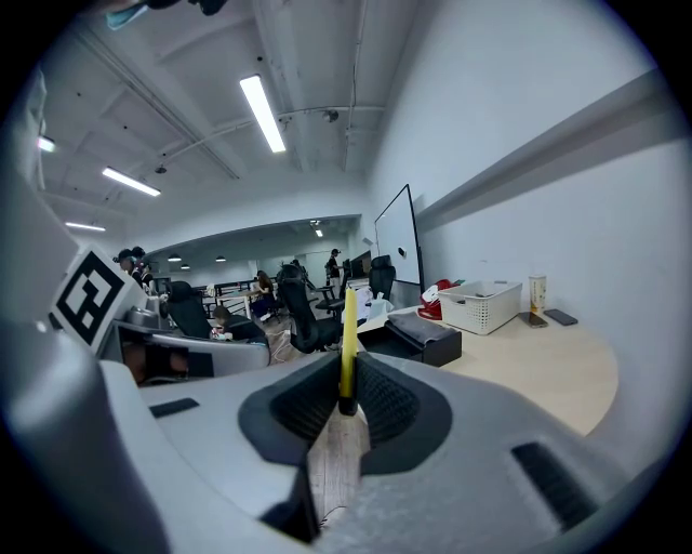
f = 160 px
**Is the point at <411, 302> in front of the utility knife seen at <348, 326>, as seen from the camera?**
nope

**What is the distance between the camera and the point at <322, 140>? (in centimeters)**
Around 227.6 centimeters.

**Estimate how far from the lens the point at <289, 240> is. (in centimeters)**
The point at <289, 240> sits about 483.5 centimeters away.

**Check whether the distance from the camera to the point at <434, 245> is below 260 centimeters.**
yep

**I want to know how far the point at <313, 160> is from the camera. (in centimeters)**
It's 284.7 centimeters away.

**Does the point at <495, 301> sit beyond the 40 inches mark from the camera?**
nope

